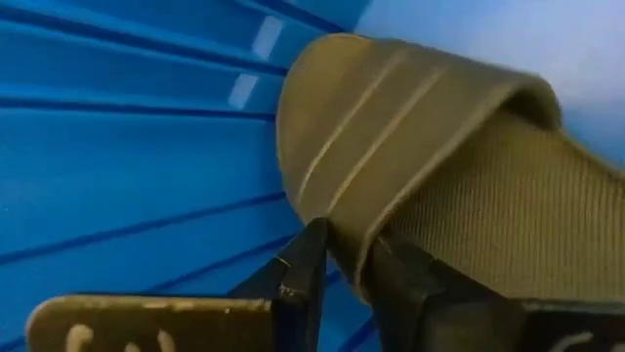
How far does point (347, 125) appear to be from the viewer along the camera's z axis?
0.123 m

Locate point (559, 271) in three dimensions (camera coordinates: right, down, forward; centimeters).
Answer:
(7.8, 3.0, 10.1)

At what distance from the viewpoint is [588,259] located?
0.320ft

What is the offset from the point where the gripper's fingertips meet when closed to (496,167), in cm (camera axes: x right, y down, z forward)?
(5.7, -2.3, 0.7)

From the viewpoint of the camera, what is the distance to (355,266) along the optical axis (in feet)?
0.316

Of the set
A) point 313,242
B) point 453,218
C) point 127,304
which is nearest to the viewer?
point 127,304

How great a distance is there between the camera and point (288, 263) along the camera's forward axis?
0.071 metres

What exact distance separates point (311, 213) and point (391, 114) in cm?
4.6

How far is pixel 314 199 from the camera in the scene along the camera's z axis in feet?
0.396

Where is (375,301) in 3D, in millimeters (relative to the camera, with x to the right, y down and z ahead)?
(17, 34, 88)

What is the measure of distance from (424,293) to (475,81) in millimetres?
68

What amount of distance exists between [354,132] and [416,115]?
0.025 metres

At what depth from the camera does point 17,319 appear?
0.097 m

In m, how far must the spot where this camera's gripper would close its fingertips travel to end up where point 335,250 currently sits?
0.007

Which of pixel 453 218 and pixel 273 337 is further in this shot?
pixel 453 218

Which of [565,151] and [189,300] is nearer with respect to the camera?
[189,300]

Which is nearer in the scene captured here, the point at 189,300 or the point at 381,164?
the point at 189,300

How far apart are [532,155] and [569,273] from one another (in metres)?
0.040

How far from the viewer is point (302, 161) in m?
0.136

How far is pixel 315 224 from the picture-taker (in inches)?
3.86

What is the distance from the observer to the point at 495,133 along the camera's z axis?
0.118 m

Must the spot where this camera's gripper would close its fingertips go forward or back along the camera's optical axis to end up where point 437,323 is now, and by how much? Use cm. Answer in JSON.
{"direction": "back", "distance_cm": 5.5}

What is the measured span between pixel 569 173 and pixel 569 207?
0.038ft

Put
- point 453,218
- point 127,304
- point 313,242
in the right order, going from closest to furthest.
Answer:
1. point 127,304
2. point 313,242
3. point 453,218

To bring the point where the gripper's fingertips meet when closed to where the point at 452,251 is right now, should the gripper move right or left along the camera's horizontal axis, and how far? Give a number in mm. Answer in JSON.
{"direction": "right", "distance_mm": 41}

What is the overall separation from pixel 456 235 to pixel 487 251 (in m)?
0.012

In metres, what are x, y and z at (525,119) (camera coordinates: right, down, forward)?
(0.078, -0.022, 0.116)
